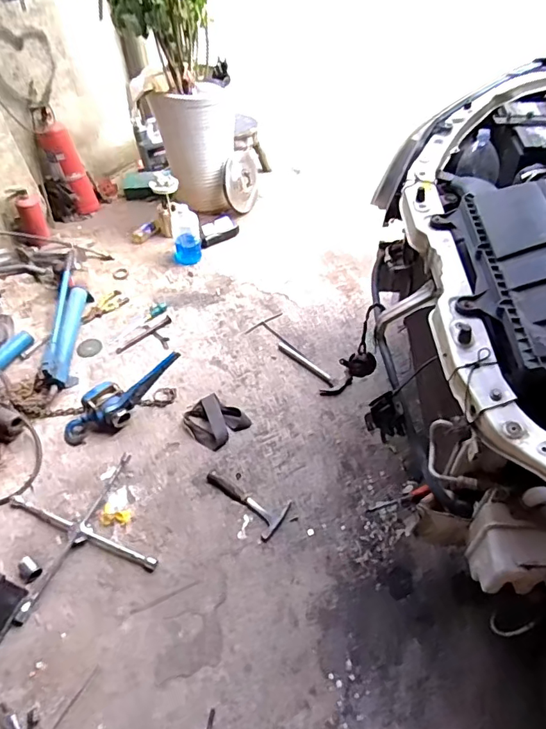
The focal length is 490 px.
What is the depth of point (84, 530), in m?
1.437
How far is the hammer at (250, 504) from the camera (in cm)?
153.9
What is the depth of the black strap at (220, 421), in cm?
169.7
